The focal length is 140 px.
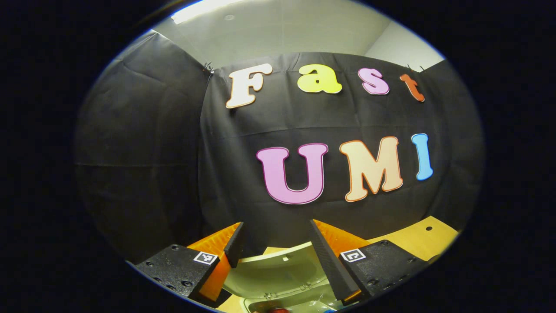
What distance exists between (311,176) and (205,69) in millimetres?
963

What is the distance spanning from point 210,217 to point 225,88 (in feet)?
2.725

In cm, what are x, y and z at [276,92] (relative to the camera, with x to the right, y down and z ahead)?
(0.1, -37.0, 60.9)

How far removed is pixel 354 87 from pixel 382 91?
185mm

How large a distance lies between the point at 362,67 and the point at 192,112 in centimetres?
102.9

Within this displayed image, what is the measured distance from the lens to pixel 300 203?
1.787 feet

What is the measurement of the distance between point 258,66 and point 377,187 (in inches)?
38.23

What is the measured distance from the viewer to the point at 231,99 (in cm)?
65.6

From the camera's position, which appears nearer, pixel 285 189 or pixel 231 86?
pixel 285 189

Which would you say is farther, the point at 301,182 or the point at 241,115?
the point at 241,115

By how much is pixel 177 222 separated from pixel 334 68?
3.880ft

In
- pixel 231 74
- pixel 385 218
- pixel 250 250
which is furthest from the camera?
pixel 231 74

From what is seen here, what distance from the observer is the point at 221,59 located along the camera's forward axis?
2.502 feet

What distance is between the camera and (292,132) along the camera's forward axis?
1.882 ft

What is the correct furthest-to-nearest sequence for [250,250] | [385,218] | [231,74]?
[231,74]
[250,250]
[385,218]

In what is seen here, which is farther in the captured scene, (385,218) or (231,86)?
(231,86)

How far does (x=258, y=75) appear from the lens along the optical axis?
644 mm

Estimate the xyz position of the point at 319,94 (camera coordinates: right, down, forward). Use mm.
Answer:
(202, -347, 571)

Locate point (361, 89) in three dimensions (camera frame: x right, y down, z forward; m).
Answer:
(0.438, -0.407, 0.535)

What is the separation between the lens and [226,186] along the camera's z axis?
25.03 inches

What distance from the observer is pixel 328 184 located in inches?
20.94

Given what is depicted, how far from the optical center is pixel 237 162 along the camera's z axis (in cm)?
61.6

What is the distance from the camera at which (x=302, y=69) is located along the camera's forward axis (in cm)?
60.3
